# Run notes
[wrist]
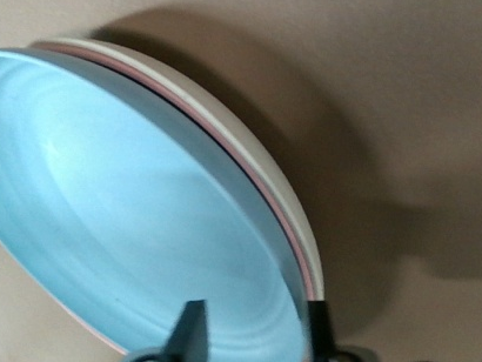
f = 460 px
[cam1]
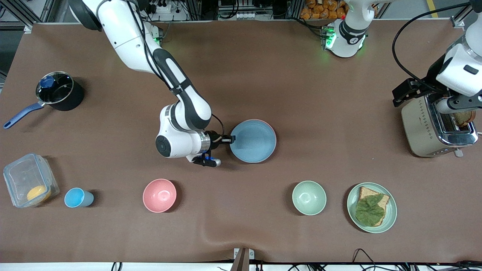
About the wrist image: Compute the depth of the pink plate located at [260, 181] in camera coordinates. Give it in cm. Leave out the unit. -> 15.2
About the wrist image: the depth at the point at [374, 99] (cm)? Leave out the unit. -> 15.1
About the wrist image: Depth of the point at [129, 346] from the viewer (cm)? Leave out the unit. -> 27.4
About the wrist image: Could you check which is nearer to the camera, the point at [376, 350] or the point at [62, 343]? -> point at [376, 350]
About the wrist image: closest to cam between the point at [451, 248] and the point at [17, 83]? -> point at [451, 248]
